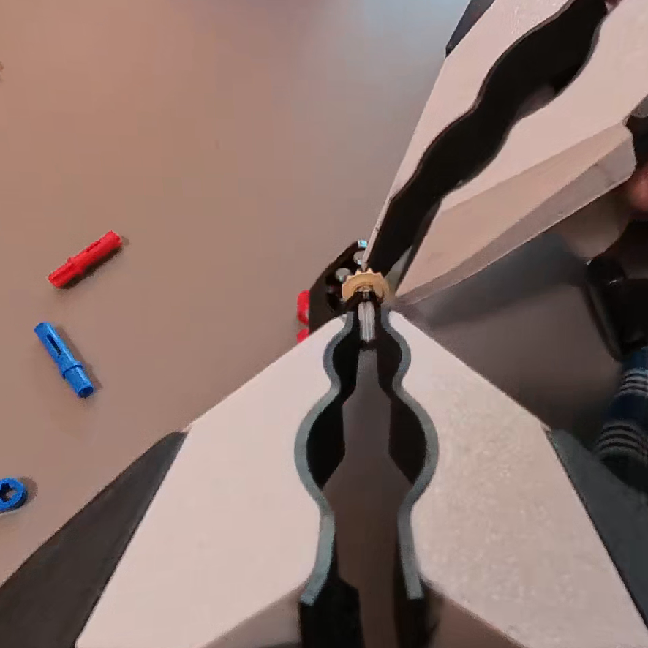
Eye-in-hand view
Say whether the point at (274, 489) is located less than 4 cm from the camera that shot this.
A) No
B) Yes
A
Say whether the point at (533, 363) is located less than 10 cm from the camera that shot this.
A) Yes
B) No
B
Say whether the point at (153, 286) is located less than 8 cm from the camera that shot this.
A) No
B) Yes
A
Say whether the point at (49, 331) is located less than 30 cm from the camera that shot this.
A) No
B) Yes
B
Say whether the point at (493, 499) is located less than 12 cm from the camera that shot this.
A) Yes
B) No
A
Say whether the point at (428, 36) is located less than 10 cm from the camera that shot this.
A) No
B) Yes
A
